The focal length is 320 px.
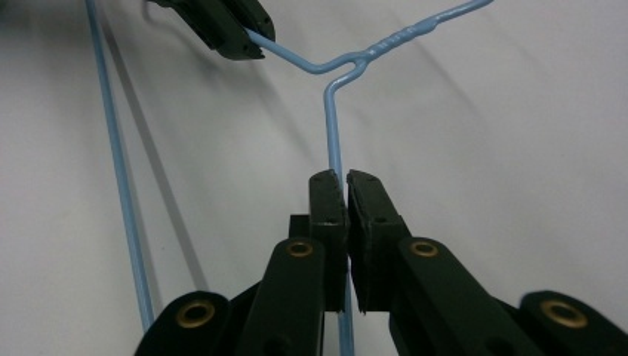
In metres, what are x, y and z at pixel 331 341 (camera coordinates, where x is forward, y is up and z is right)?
(0.120, -0.062, 0.007)

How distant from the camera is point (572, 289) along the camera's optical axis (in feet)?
0.455

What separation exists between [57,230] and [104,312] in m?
0.047

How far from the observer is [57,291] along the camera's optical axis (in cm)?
13.8

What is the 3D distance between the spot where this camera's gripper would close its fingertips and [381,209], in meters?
0.033

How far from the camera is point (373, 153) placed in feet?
0.546

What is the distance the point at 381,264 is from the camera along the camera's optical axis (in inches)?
2.93

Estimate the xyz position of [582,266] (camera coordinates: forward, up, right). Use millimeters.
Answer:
(143, -40, 120)

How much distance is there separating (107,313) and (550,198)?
0.686 ft

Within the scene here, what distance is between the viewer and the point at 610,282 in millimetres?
140

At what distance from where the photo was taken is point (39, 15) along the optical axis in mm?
207

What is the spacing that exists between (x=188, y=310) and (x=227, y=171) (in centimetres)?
11.1

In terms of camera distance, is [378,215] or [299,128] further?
[299,128]

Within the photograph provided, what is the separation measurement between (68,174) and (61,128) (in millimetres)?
30

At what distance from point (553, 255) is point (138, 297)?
18.5 cm

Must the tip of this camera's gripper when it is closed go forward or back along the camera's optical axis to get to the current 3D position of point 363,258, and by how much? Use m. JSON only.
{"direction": "back", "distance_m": 0.035}

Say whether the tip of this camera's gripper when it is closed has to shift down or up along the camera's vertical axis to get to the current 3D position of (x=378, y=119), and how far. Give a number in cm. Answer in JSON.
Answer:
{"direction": "up", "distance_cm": 3.8}

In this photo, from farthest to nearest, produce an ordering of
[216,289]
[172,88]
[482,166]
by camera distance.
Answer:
1. [172,88]
2. [482,166]
3. [216,289]

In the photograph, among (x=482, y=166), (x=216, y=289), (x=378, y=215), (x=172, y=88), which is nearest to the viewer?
(x=378, y=215)

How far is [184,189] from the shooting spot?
158 millimetres

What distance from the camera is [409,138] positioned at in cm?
17.0

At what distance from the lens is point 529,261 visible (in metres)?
0.144

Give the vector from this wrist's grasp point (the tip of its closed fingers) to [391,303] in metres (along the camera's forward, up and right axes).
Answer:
(-0.037, -0.023, 0.010)

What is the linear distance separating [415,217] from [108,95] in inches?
7.05

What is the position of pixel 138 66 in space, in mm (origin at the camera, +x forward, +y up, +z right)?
(190, 66, -104)

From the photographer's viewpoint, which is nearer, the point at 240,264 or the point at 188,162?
the point at 240,264

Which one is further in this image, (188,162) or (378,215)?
(188,162)
